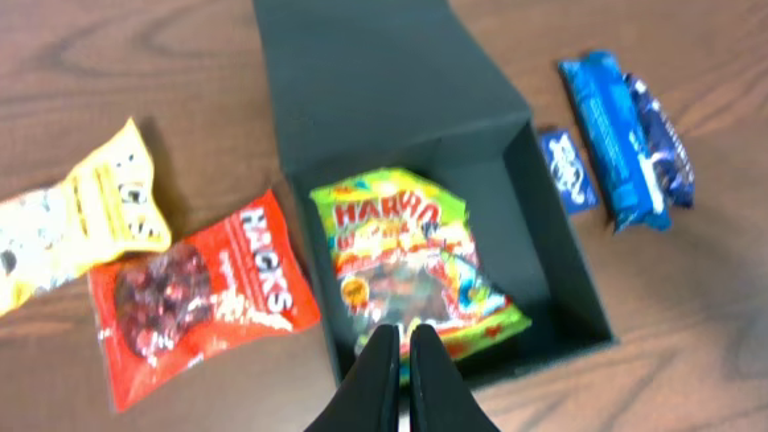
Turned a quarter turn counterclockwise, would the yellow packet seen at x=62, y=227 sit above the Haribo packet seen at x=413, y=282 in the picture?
No.
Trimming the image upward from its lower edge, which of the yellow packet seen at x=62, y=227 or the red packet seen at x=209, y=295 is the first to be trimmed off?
The red packet.
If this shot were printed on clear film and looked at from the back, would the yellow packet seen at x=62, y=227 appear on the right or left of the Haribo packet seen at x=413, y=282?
Right.
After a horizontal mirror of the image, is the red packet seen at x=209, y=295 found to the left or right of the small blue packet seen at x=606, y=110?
Right.
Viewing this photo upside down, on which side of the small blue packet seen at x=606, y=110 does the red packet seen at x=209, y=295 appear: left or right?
Right.
